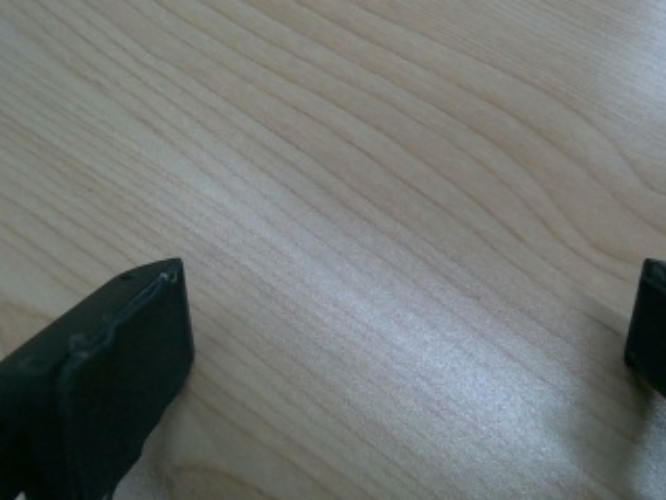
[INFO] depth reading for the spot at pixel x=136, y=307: 7.1 cm.
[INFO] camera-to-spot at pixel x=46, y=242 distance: 11.6 cm.
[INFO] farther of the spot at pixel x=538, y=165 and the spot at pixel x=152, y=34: The spot at pixel x=152, y=34.
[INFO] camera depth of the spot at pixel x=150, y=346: 7.5 cm.
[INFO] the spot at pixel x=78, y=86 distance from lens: 14.0 cm.
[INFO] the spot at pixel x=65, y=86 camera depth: 14.0 cm.
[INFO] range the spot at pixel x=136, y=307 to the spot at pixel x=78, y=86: 10.0 cm.
